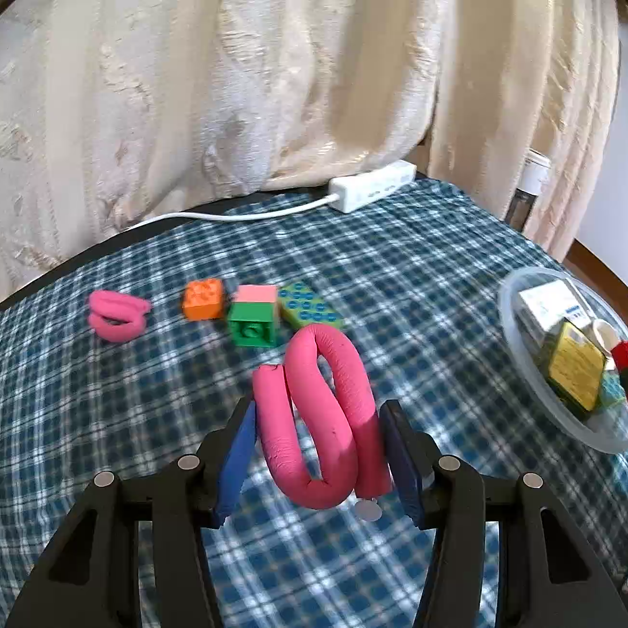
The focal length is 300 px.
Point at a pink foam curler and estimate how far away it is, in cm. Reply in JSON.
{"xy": [341, 421], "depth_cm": 10.3}
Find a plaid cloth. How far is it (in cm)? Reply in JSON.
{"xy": [427, 253], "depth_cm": 32.1}
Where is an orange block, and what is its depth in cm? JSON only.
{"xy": [202, 304], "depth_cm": 23.5}
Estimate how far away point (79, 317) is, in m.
0.245
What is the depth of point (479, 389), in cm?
20.6
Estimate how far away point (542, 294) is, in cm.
24.1
